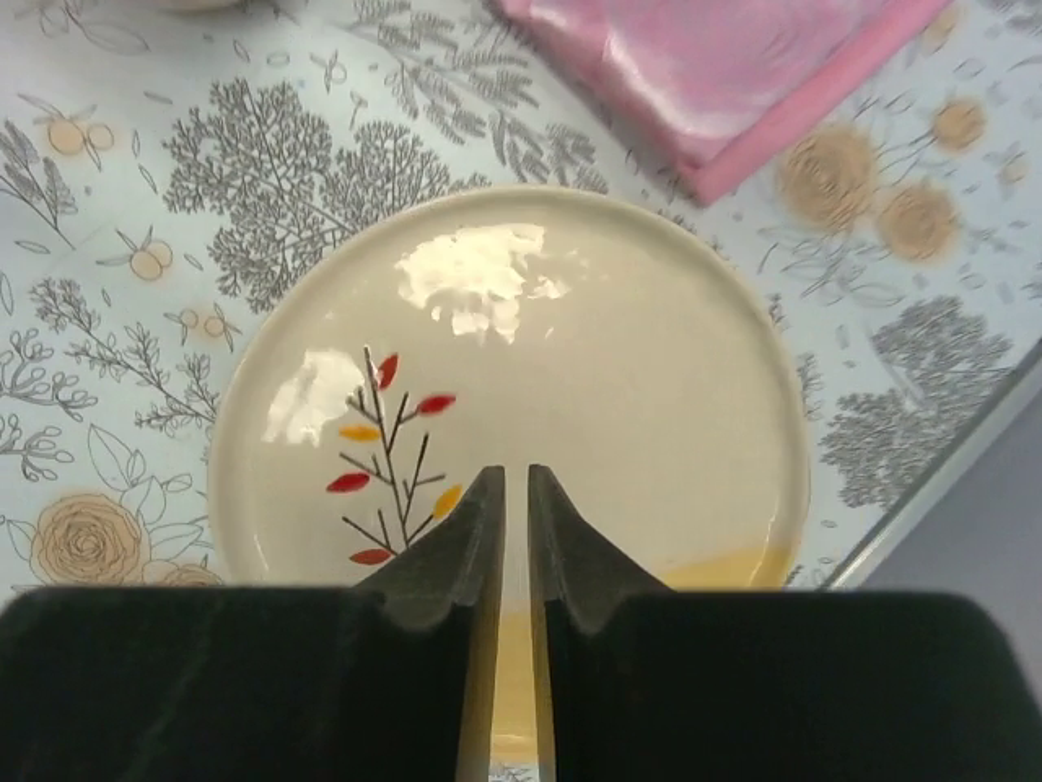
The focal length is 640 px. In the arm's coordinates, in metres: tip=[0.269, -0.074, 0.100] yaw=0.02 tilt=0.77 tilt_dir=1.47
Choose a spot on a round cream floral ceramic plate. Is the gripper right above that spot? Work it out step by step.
Round cream floral ceramic plate: pixel (515, 326)
Spot straight below the gripper: (492, 426)
Gap right in the picture ~ 0.008 m
Gap up in the picture ~ 0.036 m
Picture right, in the arm's axes = (cos(yaw), sin(yaw)) = (cos(0.02), sin(0.02)) = (1.000, 0.020)
Picture up, in the arm's axes = (-sin(yaw), cos(yaw)) = (-0.020, 1.000)
Move = gap right * picture right + gap up * picture up = 0.008 * (1.000, 0.020) + 0.036 * (-0.020, 1.000) = (0.007, 0.036) m
Goal = tip + move = (0.269, -0.074) + (0.007, 0.036) = (0.276, -0.038) m
Length of the move = sqrt(0.007**2 + 0.036**2) = 0.037 m
Lined up (within 0.02 m)? 0.037 >= 0.02, so no
